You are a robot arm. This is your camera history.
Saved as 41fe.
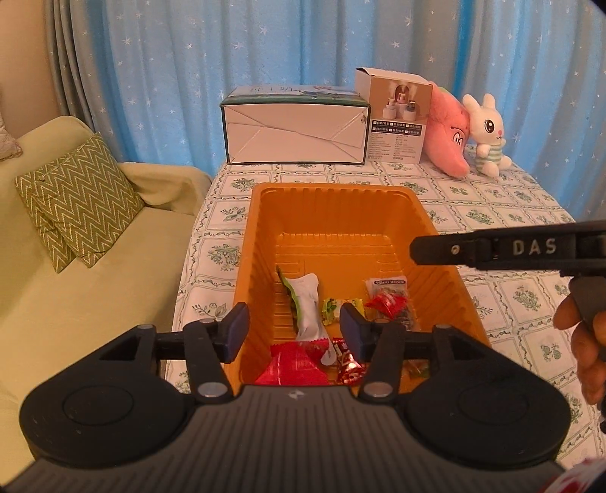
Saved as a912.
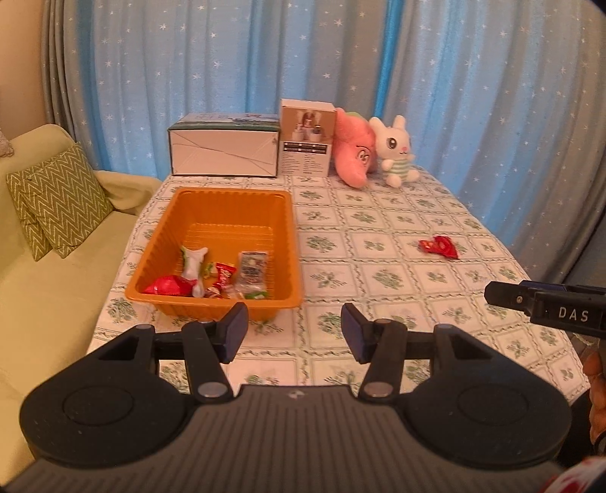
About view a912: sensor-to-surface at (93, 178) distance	999 millimeters
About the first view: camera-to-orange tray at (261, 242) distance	303 millimeters
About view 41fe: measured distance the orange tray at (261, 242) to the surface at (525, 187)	662 millimeters
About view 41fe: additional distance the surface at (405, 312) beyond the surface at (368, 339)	164 millimeters
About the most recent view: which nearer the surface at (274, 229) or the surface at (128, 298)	The surface at (128, 298)
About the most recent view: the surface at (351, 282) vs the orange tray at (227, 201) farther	The orange tray at (227, 201)
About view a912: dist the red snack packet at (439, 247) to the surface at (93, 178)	1310 millimeters
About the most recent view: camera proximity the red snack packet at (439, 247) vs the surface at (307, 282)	The surface at (307, 282)
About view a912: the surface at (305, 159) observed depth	703 millimeters
